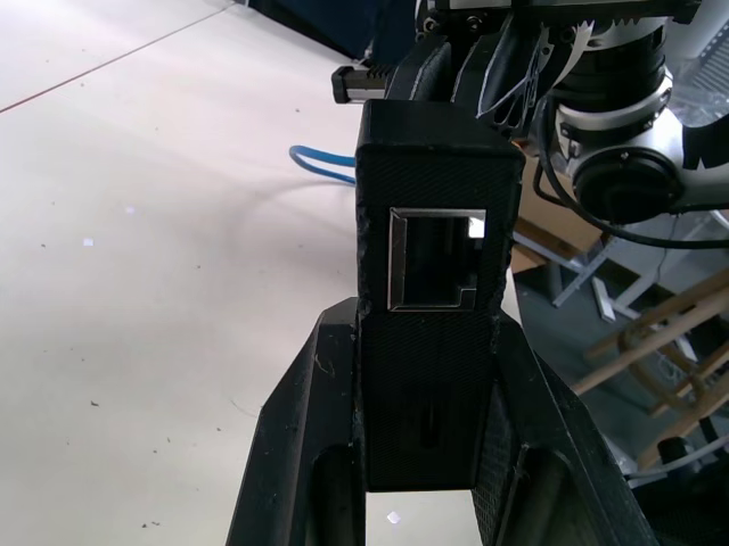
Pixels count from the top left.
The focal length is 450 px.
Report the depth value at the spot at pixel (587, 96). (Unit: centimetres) 26.1 cm.
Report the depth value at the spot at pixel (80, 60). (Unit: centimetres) 36.7 cm.
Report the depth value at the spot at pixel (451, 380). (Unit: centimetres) 7.3 cm.
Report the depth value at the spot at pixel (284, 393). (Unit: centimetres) 6.9 cm.
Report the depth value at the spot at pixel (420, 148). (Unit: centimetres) 6.4 cm.
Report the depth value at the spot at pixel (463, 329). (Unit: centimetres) 7.1 cm.
